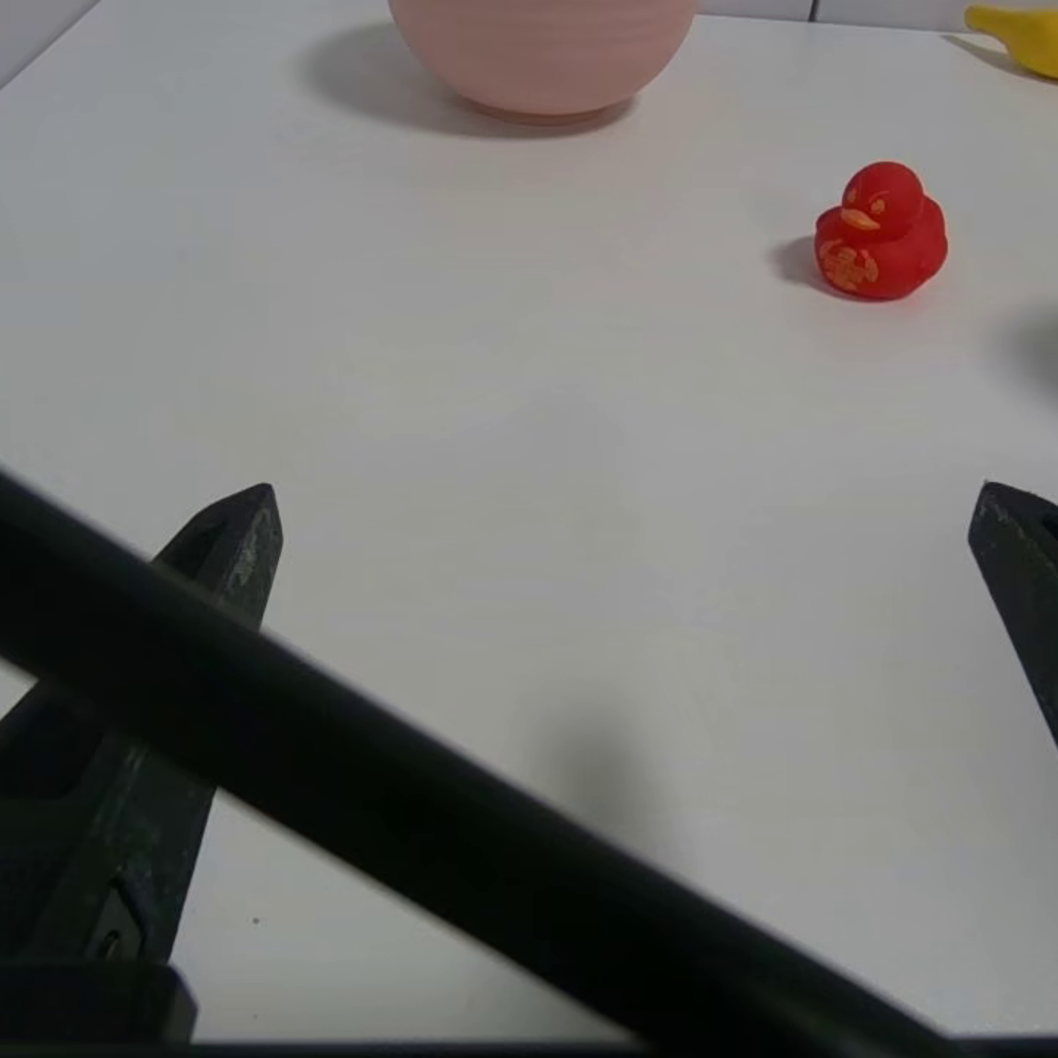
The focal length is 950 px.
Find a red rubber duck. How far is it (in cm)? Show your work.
Location: (880, 244)
Opposite edges: (843, 193), (916, 286)
Size in the image = √((916 - 843)² + (286 - 193)²) = 118 px
Physical size ≈ 4.1 cm
Depth = focal length · physical size / size in the image = 950 · 4.1 / 118 = 33.0 cm
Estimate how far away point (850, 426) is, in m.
0.283
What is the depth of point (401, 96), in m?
0.445
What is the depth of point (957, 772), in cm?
20.1
